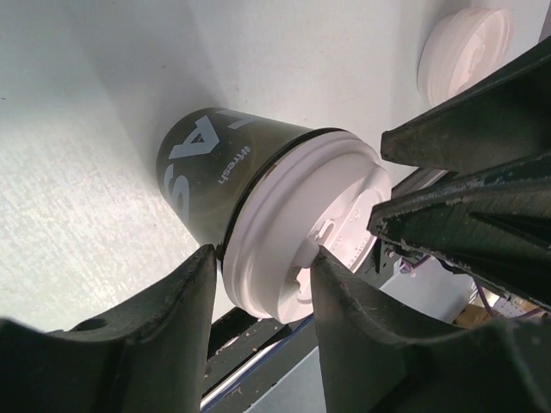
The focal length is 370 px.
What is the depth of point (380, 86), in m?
0.309
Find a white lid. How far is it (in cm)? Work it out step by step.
Position in the image: (463, 55)
Opposite edges: (418, 75), (510, 21)
Apparent size = sqrt((510 - 418)^2 + (75 - 21)^2) = 107 px
Real size ≈ 9.1 cm
Depth = focal length * real size / apparent size = 370 * 9.1 / 107 = 31.5 cm
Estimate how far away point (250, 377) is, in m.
0.371
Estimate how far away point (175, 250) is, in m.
0.244
